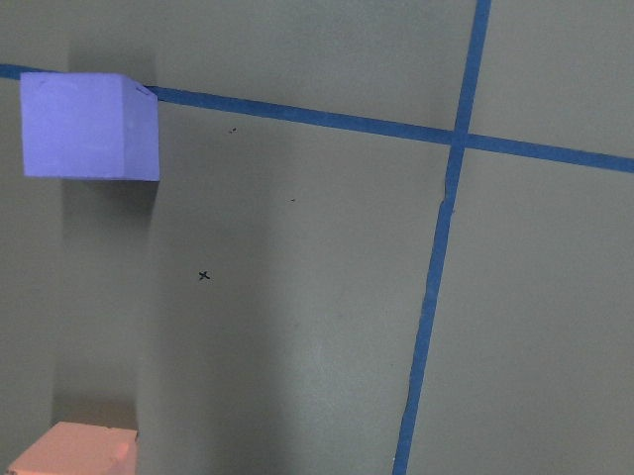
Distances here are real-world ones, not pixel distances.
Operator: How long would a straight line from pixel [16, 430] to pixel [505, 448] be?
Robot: 0.367 m.
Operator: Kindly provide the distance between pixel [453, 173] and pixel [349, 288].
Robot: 0.110 m.
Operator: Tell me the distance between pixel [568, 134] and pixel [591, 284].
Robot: 0.110 m.
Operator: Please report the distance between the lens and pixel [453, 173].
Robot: 0.324 m.
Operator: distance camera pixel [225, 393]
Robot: 0.339 m.
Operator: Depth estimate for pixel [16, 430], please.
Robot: 0.342 m.
